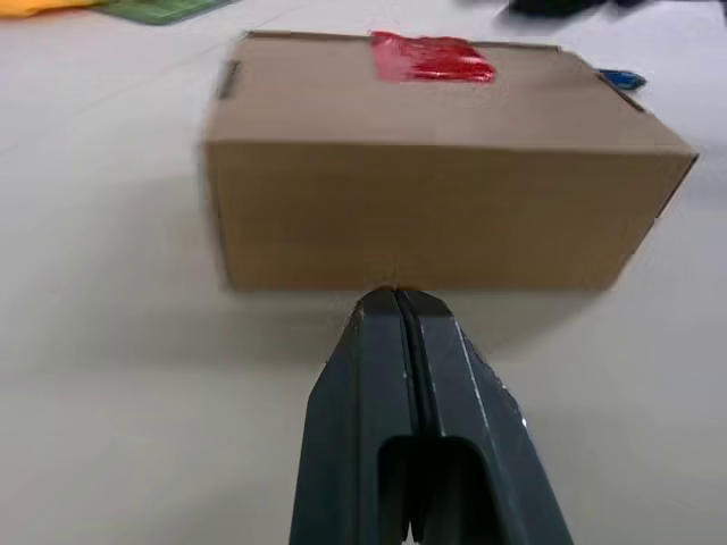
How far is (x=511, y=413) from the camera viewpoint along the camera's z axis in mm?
61

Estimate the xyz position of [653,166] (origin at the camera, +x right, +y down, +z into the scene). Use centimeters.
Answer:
(8.9, -3.3, 13.5)

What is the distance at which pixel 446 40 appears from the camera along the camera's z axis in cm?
20.0

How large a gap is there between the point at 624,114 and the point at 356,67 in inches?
3.88

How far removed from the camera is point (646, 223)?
0.150 m

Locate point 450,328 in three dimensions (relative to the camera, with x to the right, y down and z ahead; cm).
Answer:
(1.4, 0.9, 7.1)

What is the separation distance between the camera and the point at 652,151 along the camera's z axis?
132 millimetres

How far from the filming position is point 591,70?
19.6 cm

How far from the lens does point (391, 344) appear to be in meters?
0.068

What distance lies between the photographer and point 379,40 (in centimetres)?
19.9

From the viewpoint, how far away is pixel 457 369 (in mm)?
64

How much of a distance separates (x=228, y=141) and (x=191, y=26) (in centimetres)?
39.7

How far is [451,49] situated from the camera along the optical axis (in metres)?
0.192

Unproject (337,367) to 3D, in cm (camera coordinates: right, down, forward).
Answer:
(-0.4, 1.4, 6.7)
